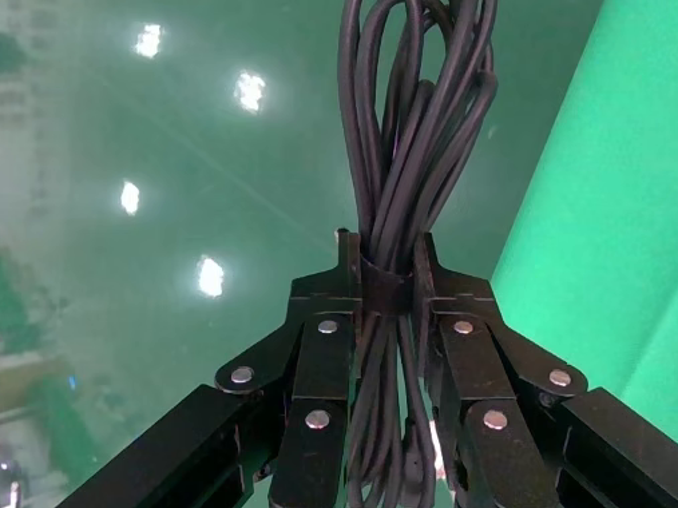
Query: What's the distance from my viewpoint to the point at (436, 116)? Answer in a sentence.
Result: The range from the camera to the point at (436, 116) is 14.2 centimeters.
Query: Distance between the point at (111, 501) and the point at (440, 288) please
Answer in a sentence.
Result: distance from the point at (111, 501) to the point at (440, 288) is roughly 8.4 centimeters
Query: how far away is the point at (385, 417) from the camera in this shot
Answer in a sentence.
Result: Measured from the camera, the point at (385, 417) is 15.8 centimeters away.
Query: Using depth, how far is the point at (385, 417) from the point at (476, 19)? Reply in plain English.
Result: Straight-line distance, the point at (385, 417) to the point at (476, 19): 10.7 centimeters.
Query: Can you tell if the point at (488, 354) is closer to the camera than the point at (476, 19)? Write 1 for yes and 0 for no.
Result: 1
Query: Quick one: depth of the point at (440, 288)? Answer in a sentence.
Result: Looking through the camera, the point at (440, 288) is about 13.8 centimeters away.
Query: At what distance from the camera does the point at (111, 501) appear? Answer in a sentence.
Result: The estimated depth of the point at (111, 501) from the camera is 8.0 centimeters.
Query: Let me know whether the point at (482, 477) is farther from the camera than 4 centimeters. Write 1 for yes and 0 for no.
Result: 1
